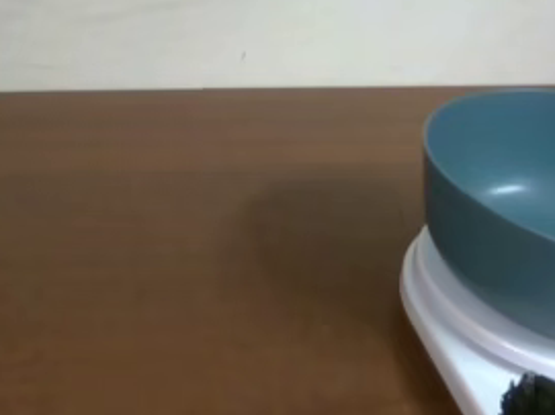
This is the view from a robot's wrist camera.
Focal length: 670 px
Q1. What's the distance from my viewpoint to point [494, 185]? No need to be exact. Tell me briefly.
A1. It's roughly 405mm from the lens.

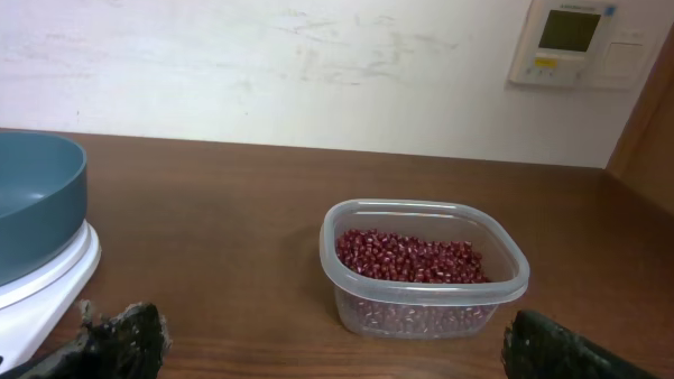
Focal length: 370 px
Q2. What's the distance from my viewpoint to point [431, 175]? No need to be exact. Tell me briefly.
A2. It's roughly 582mm from the lens.

